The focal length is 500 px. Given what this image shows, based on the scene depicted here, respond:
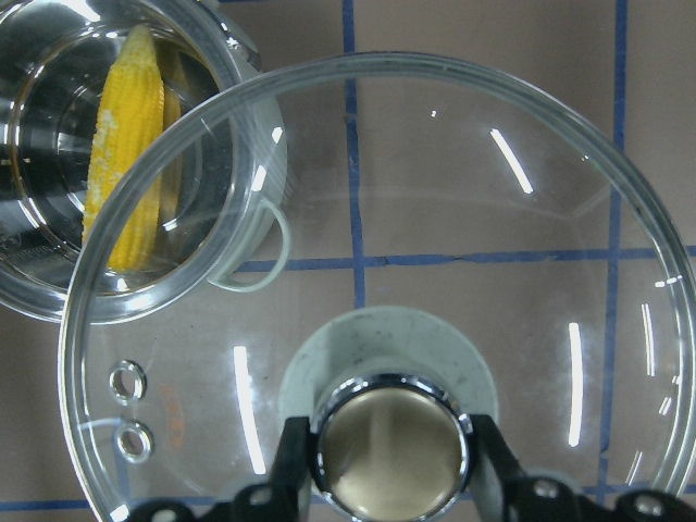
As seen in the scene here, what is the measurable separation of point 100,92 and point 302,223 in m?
0.198

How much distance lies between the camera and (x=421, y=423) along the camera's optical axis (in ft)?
0.440

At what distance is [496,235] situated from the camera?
461 millimetres

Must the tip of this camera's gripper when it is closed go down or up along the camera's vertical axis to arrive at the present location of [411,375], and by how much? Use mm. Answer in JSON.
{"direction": "up", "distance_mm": 27}

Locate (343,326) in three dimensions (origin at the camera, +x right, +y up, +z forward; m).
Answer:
(-0.004, -0.022, 0.157)

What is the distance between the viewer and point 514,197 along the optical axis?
439 millimetres

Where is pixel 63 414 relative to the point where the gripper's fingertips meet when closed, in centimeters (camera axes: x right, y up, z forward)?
(-12.4, -0.1, 3.5)

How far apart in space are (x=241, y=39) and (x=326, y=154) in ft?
0.399

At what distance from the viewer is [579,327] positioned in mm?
486

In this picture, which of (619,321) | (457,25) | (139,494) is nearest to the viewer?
(139,494)

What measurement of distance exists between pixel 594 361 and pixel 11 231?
516 mm

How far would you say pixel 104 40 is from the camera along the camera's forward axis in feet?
1.287

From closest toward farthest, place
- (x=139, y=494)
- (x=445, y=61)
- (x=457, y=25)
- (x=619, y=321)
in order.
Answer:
(x=445, y=61), (x=139, y=494), (x=457, y=25), (x=619, y=321)

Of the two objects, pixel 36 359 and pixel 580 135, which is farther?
pixel 36 359

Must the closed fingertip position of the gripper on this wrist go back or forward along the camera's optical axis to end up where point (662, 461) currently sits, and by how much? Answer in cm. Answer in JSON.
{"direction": "forward", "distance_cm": 3.9}

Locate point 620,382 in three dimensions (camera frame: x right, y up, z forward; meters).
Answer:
(0.252, -0.118, 0.476)

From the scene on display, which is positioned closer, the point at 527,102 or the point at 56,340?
the point at 527,102

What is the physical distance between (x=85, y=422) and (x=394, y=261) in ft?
1.018

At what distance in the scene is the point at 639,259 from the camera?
45.8cm

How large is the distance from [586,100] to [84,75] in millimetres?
427

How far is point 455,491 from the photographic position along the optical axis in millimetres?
133

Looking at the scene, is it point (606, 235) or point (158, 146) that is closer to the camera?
point (158, 146)

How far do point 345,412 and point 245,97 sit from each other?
0.420 feet

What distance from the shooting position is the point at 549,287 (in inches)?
18.59

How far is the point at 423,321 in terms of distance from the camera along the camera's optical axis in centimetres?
15.8

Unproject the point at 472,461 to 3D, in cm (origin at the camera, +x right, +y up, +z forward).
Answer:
(3.3, -5.7, 14.1)

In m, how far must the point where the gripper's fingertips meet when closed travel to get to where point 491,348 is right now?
0.333
